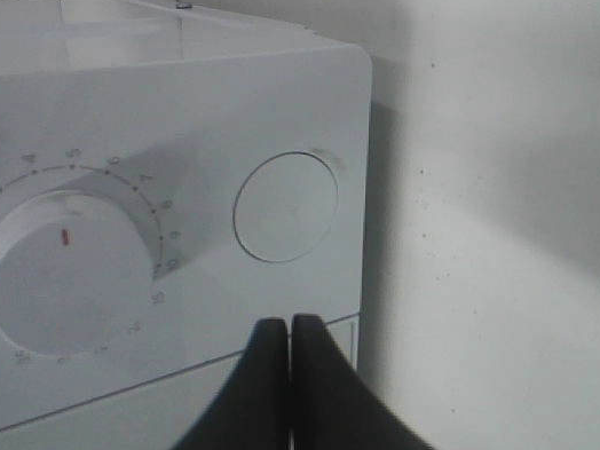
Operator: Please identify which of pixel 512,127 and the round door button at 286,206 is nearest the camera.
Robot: Pixel 512,127
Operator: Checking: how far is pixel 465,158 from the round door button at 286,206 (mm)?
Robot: 53 mm
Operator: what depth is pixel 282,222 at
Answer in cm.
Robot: 17.3 cm
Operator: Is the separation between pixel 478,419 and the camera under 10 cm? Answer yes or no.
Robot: No
